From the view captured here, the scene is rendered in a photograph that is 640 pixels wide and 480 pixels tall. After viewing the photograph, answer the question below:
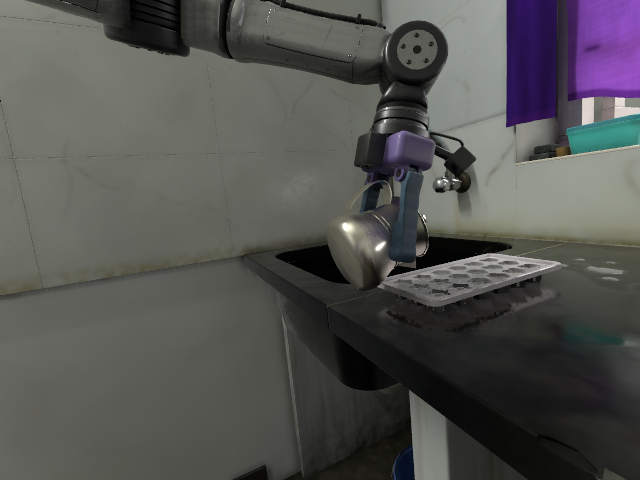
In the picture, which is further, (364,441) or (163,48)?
(364,441)

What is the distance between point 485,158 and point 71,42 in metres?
1.08

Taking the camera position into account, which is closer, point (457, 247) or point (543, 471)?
point (543, 471)

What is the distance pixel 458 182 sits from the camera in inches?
33.96

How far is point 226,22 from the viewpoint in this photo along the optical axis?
342 mm

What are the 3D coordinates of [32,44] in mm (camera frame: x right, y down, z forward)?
(-665, -452, 699)

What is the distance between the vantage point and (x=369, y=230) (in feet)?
1.03

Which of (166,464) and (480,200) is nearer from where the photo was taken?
(480,200)

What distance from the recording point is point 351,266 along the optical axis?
1.097 ft

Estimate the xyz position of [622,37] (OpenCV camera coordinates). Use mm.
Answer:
(579, -387, 578)

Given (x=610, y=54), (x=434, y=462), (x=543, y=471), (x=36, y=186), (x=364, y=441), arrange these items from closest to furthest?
1. (x=543, y=471)
2. (x=434, y=462)
3. (x=610, y=54)
4. (x=36, y=186)
5. (x=364, y=441)

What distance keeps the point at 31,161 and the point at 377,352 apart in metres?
0.90

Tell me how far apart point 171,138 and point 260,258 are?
41.2 centimetres

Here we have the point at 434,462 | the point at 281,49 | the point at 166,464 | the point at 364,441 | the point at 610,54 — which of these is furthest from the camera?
the point at 364,441

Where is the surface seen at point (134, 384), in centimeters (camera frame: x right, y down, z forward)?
(-52.1, 40.6, 84.9)

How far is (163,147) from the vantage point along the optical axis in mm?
828

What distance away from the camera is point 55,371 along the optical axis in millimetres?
770

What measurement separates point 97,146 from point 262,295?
23.80 inches

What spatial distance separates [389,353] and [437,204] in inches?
31.11

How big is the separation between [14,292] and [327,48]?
0.90m

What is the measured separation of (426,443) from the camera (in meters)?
0.42

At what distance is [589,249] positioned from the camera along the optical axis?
58.6cm

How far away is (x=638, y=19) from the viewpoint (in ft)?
1.82
